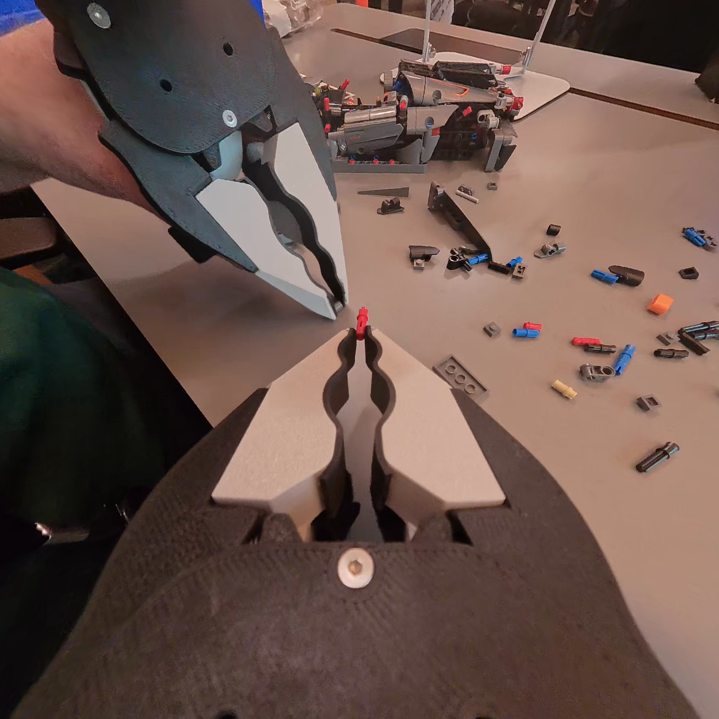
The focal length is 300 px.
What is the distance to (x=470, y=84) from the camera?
0.28 metres

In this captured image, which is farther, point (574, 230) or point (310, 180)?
point (574, 230)

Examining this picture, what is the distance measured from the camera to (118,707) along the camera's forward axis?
0.120ft

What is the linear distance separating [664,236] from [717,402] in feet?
0.50

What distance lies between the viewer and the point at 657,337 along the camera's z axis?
0.19 meters

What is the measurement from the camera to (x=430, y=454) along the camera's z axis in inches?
2.89

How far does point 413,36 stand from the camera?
0.56 metres

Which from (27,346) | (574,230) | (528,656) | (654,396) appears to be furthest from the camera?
(574,230)

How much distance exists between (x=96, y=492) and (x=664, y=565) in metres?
0.26

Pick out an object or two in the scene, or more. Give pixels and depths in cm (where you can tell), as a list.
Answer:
- grey three-stud plate (460, 376): 18.2 cm
- red pin (362, 322)
- tabletop (583, 486): 14.8 cm

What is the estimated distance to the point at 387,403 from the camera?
0.337ft

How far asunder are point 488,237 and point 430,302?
0.09 meters

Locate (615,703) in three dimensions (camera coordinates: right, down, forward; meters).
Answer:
(0.032, 0.042, 0.037)

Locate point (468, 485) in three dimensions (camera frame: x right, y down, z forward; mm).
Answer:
(24, 28, 67)

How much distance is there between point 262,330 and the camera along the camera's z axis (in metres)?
0.21

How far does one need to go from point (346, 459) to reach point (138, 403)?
0.447 ft

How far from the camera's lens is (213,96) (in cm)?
12.2

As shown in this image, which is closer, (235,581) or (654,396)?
(235,581)
